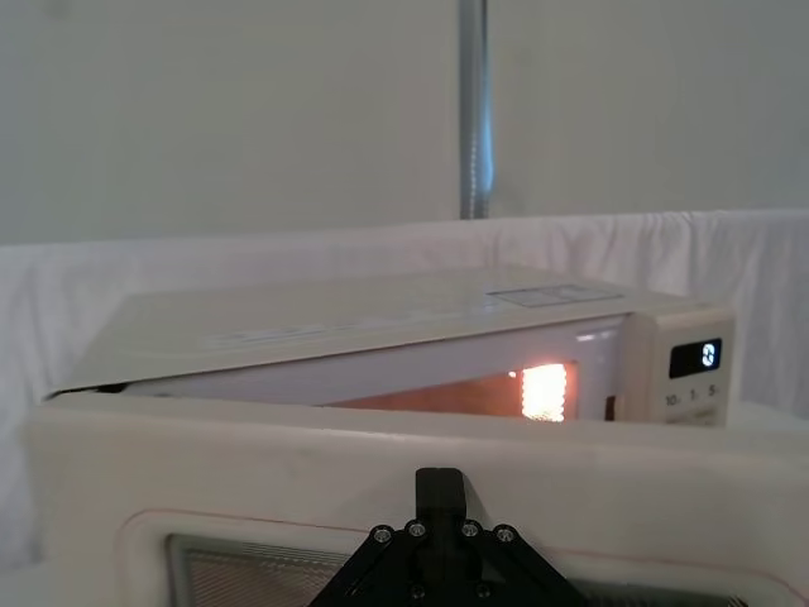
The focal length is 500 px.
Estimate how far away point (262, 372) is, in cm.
25.8
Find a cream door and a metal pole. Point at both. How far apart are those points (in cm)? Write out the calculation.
Cream door: at (253, 468), depth ≈ 18.6 cm
Metal pole: at (473, 109), depth ≈ 89.5 cm
Offset across the image ≈ 44.7 cm
Depth offset = 89.5 − 18.6 = 70.9 cm
Straight-line distance = √(offset across the image² + depth offset²) = √(44.7² + 70.9²) = 83.8 cm
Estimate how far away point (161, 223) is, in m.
0.764
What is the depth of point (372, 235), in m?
0.617
